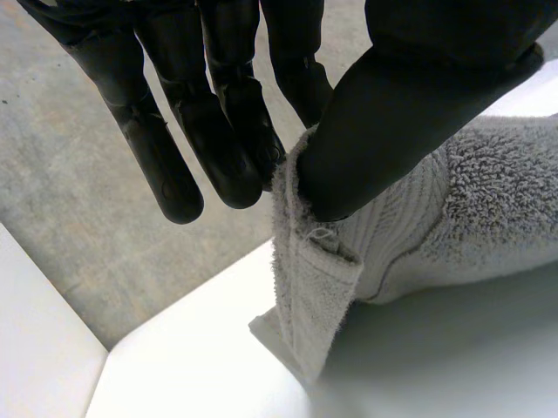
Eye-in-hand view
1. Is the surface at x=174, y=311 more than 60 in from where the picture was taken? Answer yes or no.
no
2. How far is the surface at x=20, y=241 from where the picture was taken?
around 617 mm
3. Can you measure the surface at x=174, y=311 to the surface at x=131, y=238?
around 167 mm
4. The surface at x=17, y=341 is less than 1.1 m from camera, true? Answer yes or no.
yes
